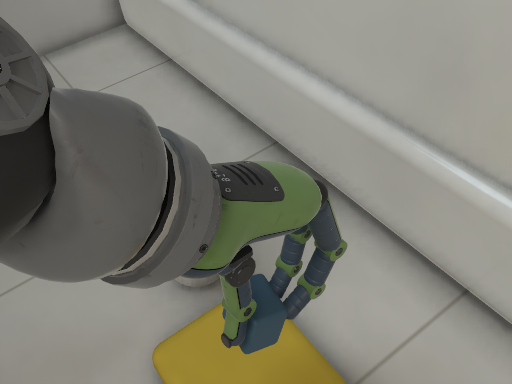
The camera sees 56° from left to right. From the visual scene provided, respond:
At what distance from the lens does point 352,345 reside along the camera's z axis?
0.468m

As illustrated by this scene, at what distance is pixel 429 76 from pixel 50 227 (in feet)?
1.179

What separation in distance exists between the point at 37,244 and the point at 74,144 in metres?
0.044

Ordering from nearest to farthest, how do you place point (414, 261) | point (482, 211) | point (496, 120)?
1. point (496, 120)
2. point (482, 211)
3. point (414, 261)

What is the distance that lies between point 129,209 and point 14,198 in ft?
0.107

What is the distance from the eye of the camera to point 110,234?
147 millimetres

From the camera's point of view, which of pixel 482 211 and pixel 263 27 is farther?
pixel 263 27

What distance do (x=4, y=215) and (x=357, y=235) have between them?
1.562 ft

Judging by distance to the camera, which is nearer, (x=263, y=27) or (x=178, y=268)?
(x=178, y=268)

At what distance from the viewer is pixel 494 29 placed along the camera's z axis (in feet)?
1.130

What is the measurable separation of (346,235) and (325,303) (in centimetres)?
9.5

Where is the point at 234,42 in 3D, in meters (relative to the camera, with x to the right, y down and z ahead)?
(-0.029, -0.199, 0.641)

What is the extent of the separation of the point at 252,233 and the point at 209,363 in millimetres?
252

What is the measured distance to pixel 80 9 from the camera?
36.84 inches

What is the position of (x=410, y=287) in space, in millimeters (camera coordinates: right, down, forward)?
(163, 101, 506)

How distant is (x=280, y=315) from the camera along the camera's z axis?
331 mm

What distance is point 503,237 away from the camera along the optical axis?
40.8cm

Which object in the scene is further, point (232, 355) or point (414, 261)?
point (414, 261)

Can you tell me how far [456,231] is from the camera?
45.3 cm

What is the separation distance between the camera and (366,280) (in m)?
0.517

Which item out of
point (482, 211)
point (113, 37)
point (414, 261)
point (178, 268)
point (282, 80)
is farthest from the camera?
point (113, 37)

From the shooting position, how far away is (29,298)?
54.3 centimetres

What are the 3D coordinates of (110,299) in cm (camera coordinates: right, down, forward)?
(-16.1, 11.9, 53.2)
